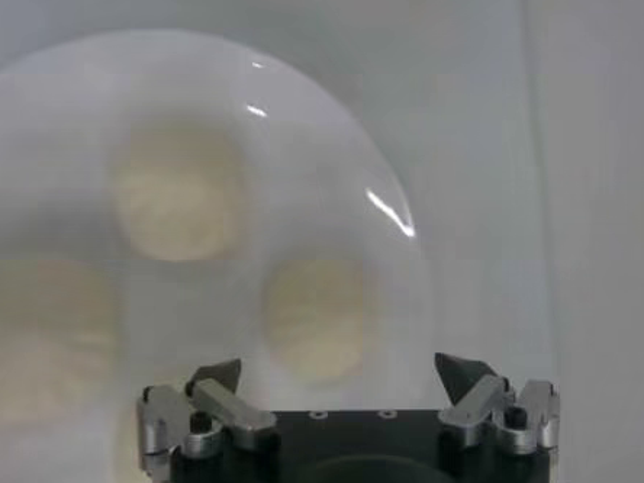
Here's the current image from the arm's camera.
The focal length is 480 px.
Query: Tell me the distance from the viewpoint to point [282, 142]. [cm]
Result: 31.0 cm.
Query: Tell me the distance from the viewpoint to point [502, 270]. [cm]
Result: 42.3 cm.
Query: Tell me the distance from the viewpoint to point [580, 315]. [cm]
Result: 44.5 cm.
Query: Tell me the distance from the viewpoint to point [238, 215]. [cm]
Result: 30.0 cm.
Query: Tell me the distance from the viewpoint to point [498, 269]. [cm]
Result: 42.1 cm.
